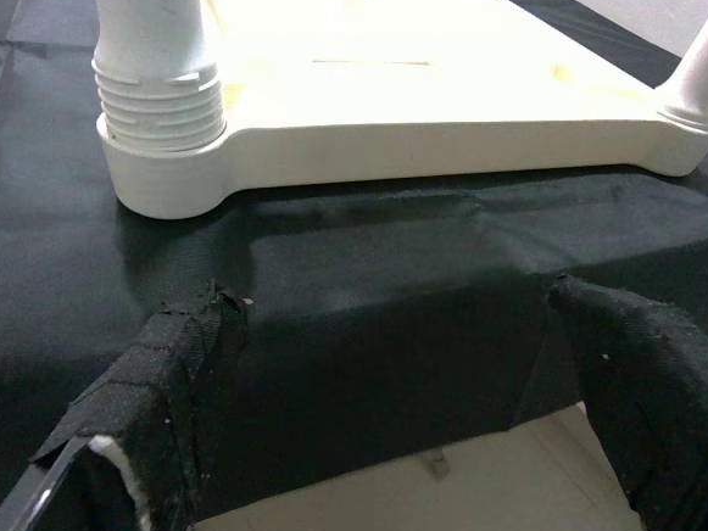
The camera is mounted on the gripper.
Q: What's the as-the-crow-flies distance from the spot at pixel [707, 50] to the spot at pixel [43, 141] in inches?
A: 15.5 inches.
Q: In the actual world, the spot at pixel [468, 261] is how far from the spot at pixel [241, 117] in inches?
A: 4.9 inches.
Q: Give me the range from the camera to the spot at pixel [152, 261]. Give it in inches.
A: 8.1 inches.
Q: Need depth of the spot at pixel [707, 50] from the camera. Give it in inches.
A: 11.7 inches.
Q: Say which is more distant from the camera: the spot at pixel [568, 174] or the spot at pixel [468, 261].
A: The spot at pixel [568, 174].
